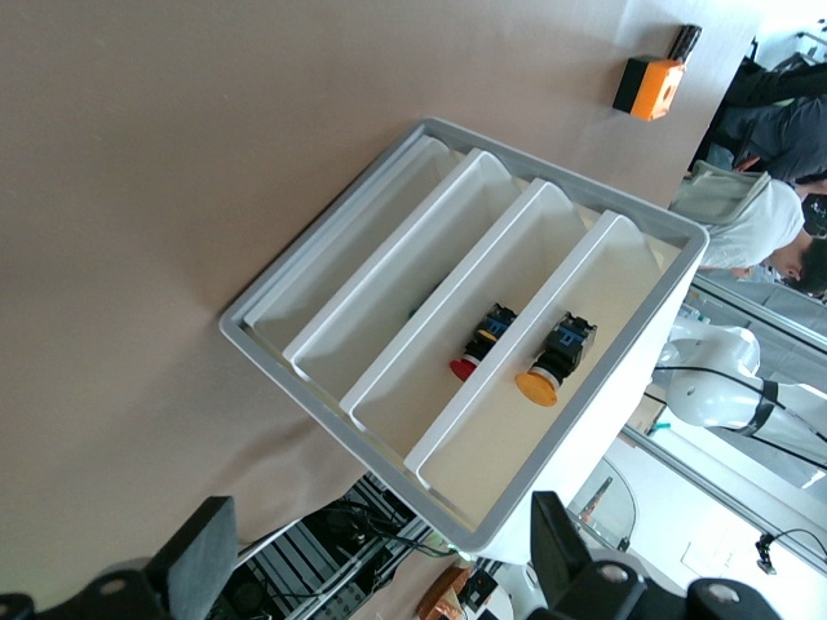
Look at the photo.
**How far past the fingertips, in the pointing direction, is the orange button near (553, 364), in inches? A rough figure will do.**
Something like 10 inches.

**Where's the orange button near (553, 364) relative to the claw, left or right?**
Hmm, right.

